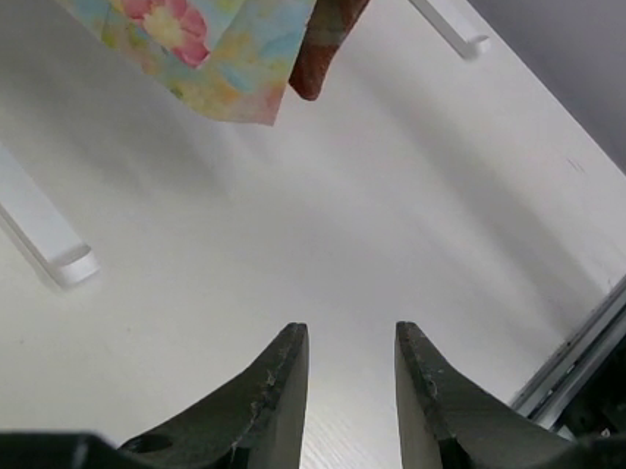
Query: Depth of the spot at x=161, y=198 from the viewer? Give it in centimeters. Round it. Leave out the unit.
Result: 48
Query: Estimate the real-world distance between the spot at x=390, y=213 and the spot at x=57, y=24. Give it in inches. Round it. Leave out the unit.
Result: 14
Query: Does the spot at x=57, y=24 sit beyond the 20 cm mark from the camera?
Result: Yep
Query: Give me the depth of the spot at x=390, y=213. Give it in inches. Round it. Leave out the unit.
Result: 22
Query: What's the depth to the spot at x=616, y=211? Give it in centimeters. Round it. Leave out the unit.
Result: 67
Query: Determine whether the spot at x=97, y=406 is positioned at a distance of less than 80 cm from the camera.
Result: Yep
